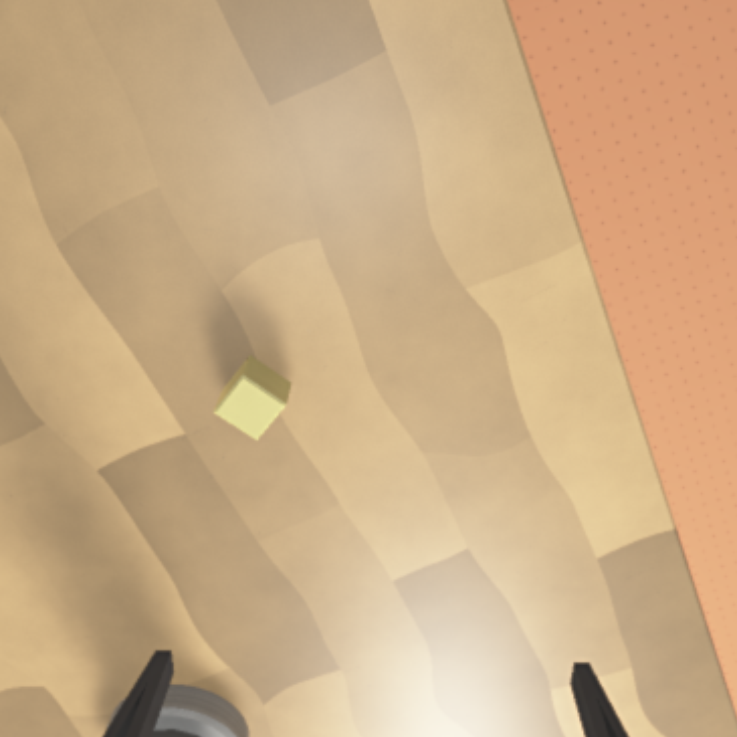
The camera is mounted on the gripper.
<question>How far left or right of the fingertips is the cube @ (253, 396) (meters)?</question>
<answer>left by 0.060 meters</answer>
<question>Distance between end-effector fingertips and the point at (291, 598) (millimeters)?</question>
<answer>296 millimeters</answer>
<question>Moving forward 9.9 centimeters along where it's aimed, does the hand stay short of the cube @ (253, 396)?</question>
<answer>yes</answer>
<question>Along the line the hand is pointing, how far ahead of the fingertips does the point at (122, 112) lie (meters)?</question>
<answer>0.218 meters</answer>
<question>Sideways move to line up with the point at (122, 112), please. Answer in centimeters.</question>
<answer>left by 11.0 centimeters</answer>
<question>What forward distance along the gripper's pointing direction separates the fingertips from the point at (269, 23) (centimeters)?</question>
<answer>21.9 centimeters</answer>
